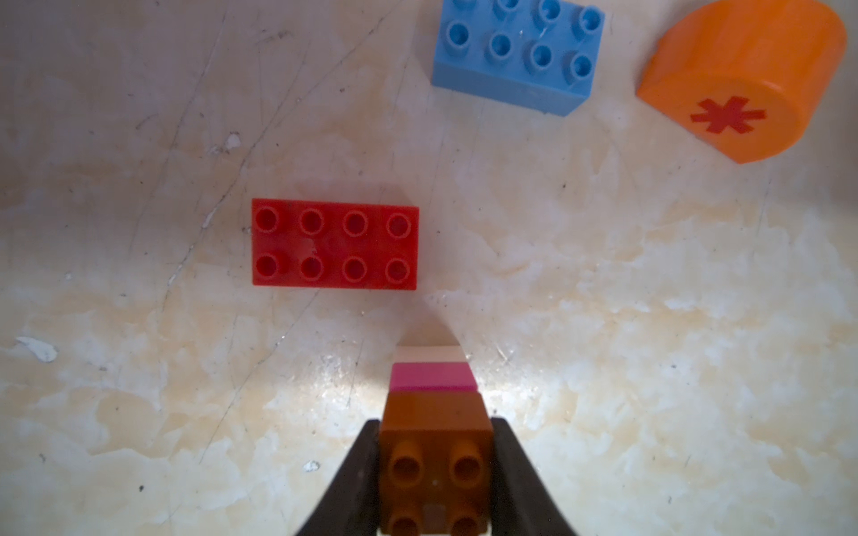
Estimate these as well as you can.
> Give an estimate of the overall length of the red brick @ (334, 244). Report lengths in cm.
6.3
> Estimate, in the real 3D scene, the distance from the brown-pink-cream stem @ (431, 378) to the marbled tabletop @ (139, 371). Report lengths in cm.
13.3
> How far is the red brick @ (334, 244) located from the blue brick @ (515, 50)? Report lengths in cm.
10.0
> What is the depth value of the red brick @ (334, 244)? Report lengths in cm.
11.6
